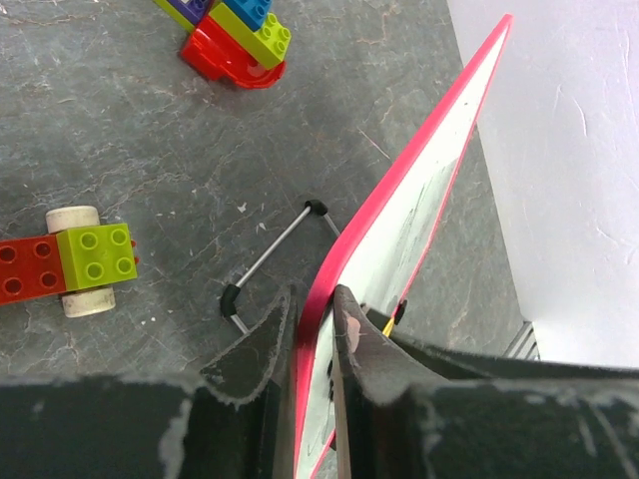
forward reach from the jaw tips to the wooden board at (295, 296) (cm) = Not visible
